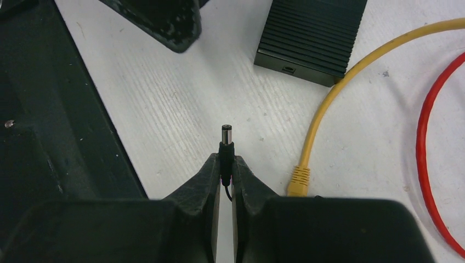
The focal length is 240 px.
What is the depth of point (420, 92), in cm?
19.0
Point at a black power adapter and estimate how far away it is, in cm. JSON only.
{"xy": [310, 29], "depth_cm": 16.9}
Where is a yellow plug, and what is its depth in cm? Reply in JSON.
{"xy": [298, 187], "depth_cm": 18.3}
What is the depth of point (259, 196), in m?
0.082
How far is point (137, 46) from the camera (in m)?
0.203
